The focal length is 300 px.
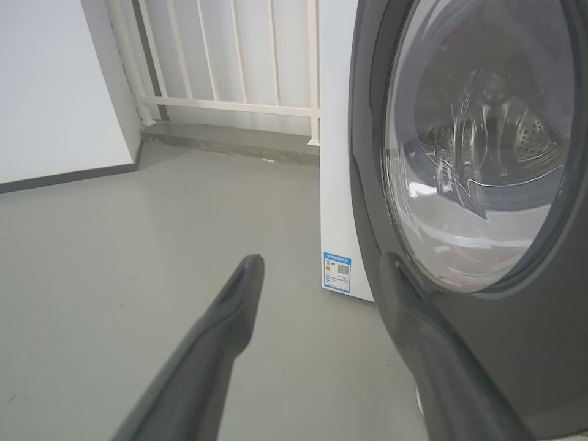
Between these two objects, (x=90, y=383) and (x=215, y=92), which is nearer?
(x=90, y=383)

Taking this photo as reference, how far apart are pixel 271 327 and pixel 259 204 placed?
0.483 metres

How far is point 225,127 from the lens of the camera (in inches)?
58.08

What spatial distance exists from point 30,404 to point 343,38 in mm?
763

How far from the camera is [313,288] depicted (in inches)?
28.37

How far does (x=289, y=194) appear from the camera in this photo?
1074 mm

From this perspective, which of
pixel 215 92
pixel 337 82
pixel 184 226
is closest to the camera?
pixel 337 82

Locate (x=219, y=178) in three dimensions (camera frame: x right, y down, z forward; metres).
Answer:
(-0.289, -0.165, 1.190)

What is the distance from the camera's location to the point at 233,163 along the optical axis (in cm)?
131.1

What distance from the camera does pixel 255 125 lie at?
1.407 meters

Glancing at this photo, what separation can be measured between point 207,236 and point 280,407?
519 mm

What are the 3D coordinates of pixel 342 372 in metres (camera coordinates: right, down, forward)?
(0.089, 0.277, 0.546)

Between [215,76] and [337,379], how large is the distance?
1.267m

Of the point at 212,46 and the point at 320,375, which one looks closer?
the point at 320,375

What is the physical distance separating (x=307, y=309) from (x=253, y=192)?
547 millimetres

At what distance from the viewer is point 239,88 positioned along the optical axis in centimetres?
129.3

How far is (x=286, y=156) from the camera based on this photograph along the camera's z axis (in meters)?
1.253

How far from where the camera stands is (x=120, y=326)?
2.098ft

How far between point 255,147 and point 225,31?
46.7 cm

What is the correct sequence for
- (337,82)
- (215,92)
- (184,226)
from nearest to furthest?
(337,82), (184,226), (215,92)

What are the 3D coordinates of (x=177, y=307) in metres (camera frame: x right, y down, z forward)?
(-0.251, 0.189, 0.677)

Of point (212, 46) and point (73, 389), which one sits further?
point (212, 46)

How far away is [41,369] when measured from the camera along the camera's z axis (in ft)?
1.835
